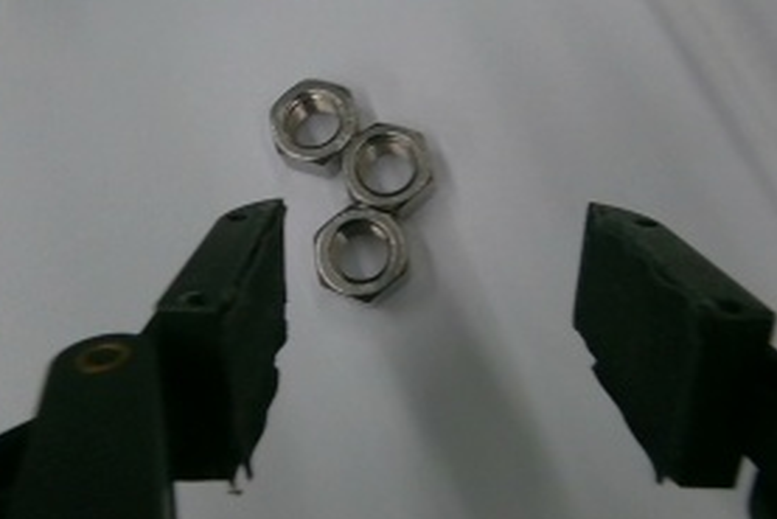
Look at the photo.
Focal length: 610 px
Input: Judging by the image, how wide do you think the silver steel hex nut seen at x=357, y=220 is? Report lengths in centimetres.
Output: Around 2.2 cm
